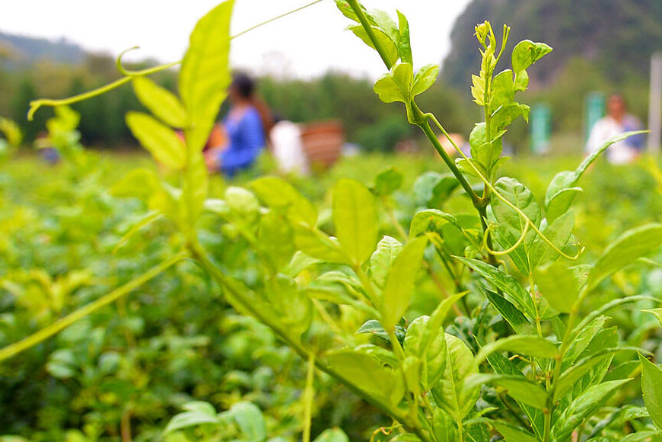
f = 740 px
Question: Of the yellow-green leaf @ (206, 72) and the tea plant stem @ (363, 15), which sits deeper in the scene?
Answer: the tea plant stem

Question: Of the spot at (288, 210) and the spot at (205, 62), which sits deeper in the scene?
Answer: the spot at (288, 210)

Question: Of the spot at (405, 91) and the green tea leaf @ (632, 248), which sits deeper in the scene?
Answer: the spot at (405, 91)

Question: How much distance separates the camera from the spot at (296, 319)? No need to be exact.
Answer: 28 cm

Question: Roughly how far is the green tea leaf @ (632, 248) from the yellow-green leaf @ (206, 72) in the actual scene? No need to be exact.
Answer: 15 cm

